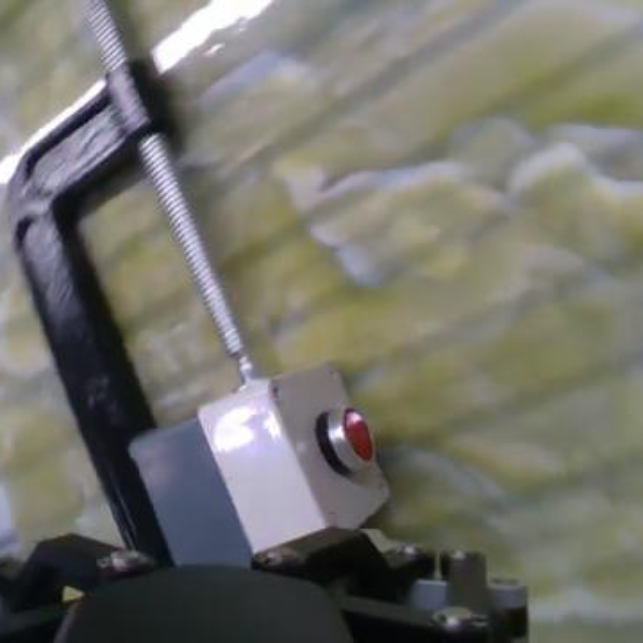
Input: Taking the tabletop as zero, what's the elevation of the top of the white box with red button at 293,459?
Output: 7.7 cm
